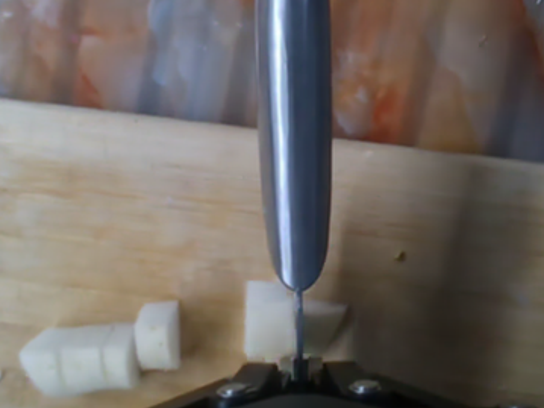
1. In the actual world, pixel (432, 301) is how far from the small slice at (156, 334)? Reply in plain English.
That's roughly 12 centimeters.
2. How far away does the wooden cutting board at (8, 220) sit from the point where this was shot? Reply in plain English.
The camera is 31 centimeters from the wooden cutting board at (8, 220).
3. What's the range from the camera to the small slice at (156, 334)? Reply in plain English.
Estimated at 28 centimeters.
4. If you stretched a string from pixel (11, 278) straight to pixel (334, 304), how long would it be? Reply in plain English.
~14 centimeters
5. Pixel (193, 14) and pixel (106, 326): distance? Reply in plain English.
Around 14 centimeters.
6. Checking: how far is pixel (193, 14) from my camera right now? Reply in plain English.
Around 31 centimeters.
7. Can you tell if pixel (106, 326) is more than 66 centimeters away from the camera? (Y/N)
N
